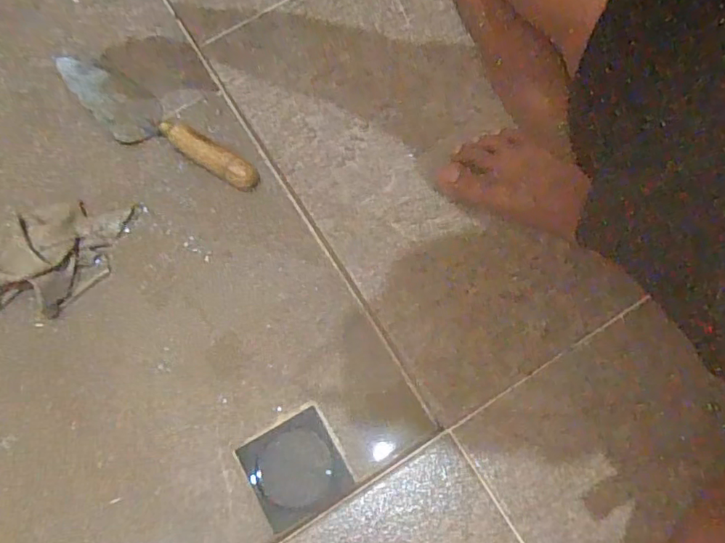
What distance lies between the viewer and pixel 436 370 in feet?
1.793

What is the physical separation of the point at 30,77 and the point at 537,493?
78.5 cm

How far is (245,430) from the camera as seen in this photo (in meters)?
0.617

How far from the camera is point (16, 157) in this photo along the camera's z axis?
0.713 meters

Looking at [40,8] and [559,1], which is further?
[40,8]

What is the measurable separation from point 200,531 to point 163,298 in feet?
0.855

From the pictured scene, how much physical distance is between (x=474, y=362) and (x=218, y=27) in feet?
1.553

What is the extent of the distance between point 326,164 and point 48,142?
381 mm

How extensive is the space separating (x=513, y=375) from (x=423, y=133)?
27.3 cm

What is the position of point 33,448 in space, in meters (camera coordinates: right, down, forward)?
(-0.362, 0.196, 0.617)

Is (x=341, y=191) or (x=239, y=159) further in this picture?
(x=239, y=159)

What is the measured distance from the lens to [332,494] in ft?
1.984

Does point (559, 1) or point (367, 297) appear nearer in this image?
point (559, 1)

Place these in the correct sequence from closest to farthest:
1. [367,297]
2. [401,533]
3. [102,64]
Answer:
[401,533], [367,297], [102,64]

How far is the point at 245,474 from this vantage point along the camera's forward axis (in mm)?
608

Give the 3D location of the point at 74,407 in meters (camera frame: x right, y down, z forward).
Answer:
(-0.324, 0.153, 0.631)

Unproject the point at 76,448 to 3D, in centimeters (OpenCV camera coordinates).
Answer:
(-31.4, 19.5, 61.7)

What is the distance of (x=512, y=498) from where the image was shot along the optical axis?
510 mm

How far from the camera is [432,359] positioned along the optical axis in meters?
0.549

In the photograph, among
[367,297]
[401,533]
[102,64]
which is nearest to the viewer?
[401,533]

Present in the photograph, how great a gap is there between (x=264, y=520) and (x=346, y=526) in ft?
0.416

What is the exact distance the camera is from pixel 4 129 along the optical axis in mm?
723

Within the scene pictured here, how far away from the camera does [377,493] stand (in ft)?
1.696
